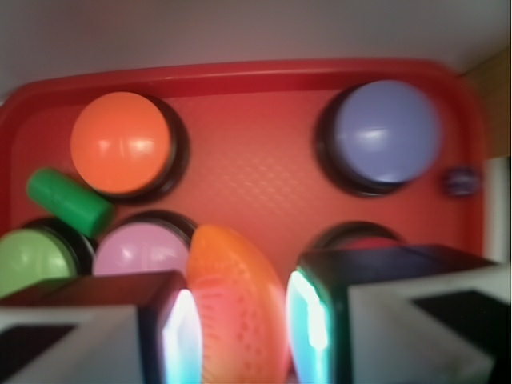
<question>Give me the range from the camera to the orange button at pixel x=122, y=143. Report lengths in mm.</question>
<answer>approximately 172 millimetres</answer>
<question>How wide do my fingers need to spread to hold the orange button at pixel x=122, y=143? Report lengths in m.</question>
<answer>approximately 0.069 metres</answer>
